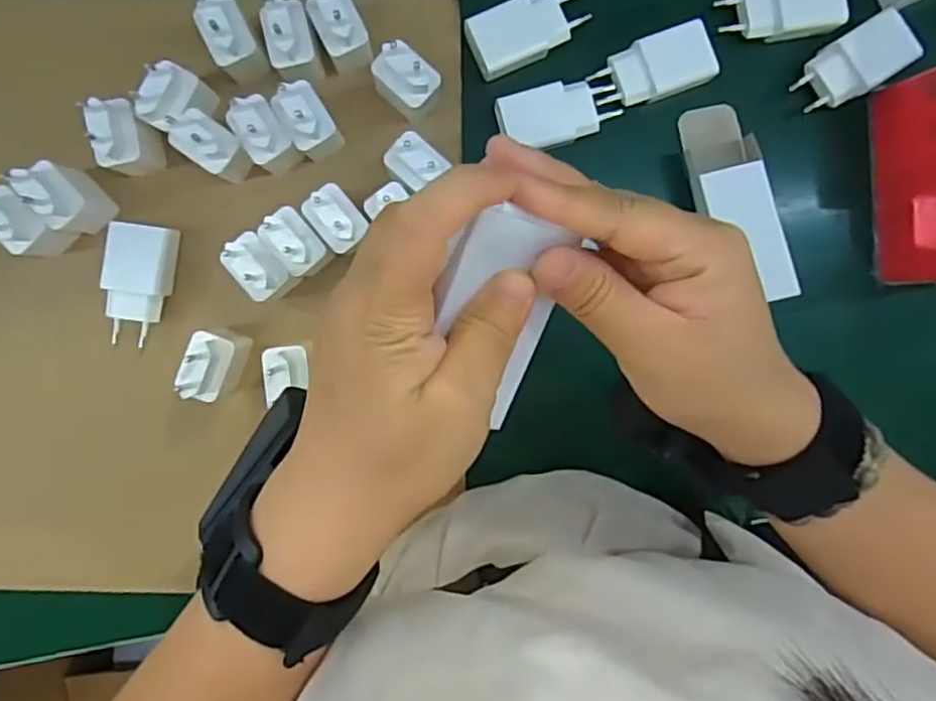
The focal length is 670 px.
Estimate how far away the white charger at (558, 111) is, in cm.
44.3
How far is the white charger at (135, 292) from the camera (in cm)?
43.5
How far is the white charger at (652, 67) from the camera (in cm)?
44.3
